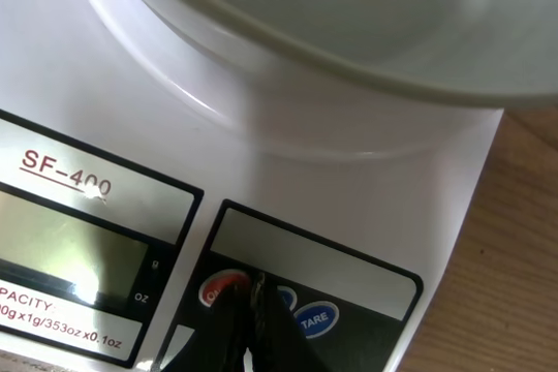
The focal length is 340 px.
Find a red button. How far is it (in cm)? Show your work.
Position in the image: (230, 275)
Opposite edges: (198, 297), (245, 273)
Size in pixels = sqrt((245 - 198)**2 + (297 - 273)**2) = 53 px
Real size ~ 1.5 cm
Depth = focal length * real size / size in pixels = 340 * 1.5 / 53 = 9.6 cm
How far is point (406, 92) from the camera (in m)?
0.098
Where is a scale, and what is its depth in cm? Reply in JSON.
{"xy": [159, 160], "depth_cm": 8.8}
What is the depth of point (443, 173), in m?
0.102
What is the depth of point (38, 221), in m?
0.086
